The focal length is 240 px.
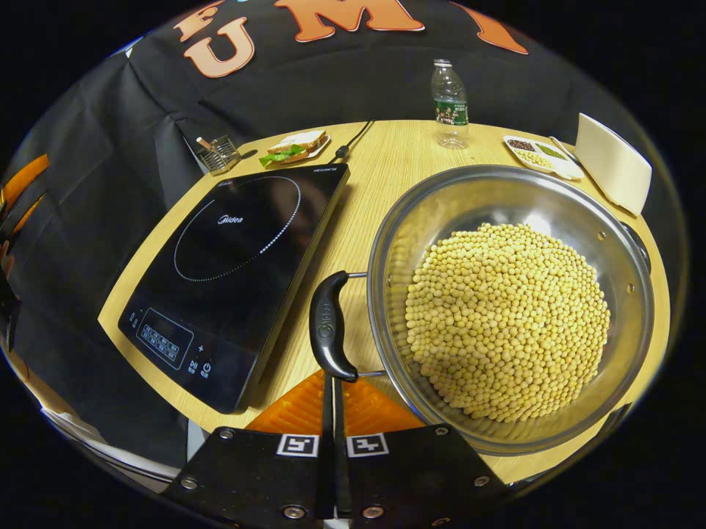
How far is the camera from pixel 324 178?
280 mm

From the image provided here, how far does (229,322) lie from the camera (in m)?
0.18

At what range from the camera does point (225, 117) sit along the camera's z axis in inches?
23.83

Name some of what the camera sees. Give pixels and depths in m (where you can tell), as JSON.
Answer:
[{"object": "steel pot", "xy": [623, 294]}, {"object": "sandwich", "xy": [293, 145], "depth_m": 0.391}, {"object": "water bottle", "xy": [449, 103]}, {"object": "wooden table", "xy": [387, 157], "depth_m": 0.387}, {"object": "white toaster", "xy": [615, 173]}, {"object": "small divided dish", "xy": [538, 153]}]

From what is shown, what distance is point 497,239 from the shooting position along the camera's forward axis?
0.21 m

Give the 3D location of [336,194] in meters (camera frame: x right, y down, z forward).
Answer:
(-0.018, -0.092, 0.262)

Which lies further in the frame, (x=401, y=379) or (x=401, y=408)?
(x=401, y=379)

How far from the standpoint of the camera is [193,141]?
2.002ft

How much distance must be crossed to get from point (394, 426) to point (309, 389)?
0.05 meters

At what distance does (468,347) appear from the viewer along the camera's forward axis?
160mm

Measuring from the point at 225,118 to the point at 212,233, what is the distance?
0.73 m

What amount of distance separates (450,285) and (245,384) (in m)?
0.19

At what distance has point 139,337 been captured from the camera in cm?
17.7

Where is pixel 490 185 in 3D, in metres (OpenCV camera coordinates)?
(0.148, -0.095, 0.207)

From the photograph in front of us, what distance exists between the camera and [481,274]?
0.19 m

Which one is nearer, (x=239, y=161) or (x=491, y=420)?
(x=491, y=420)

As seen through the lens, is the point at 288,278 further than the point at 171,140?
No

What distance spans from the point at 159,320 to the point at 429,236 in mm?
303
